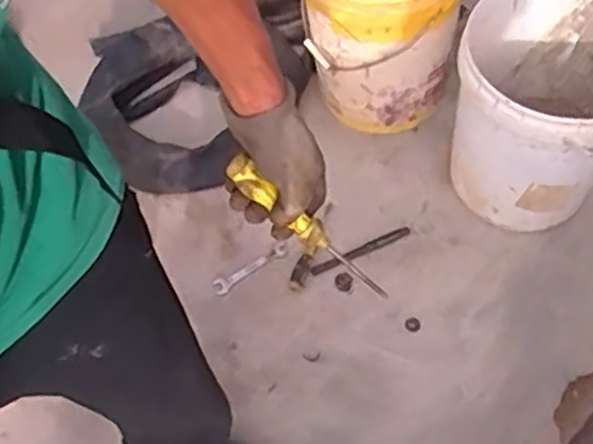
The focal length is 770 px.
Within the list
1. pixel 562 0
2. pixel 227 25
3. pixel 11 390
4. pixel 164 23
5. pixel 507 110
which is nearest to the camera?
pixel 227 25

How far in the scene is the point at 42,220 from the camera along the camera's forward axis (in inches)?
22.14

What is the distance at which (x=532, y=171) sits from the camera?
3.998 ft

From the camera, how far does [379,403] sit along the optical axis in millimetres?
1261

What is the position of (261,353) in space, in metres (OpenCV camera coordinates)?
(-0.060, 0.224, 1.310)

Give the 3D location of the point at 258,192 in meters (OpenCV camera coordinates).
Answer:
(-0.033, -0.026, 0.699)

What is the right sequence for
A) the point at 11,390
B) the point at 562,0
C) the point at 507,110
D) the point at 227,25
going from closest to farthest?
1. the point at 227,25
2. the point at 11,390
3. the point at 507,110
4. the point at 562,0

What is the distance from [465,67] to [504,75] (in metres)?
0.313

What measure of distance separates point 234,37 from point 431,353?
85.3cm

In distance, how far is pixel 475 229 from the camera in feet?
4.583

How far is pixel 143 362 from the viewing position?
2.326 feet

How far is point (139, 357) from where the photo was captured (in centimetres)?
70.0

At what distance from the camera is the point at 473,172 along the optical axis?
1.374 m

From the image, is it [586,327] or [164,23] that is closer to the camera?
[586,327]

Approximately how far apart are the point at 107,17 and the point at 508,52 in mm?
874

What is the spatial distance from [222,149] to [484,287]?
1.836 feet

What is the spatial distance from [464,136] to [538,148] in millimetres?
181

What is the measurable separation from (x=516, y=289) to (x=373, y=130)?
1.395ft

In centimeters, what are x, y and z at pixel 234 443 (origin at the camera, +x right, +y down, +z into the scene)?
(-9.8, 35.2, 122.1)

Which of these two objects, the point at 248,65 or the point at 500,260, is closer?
the point at 248,65

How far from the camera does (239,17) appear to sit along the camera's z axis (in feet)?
1.870

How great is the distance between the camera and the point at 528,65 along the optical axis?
4.624ft

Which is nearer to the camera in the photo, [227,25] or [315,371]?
[227,25]
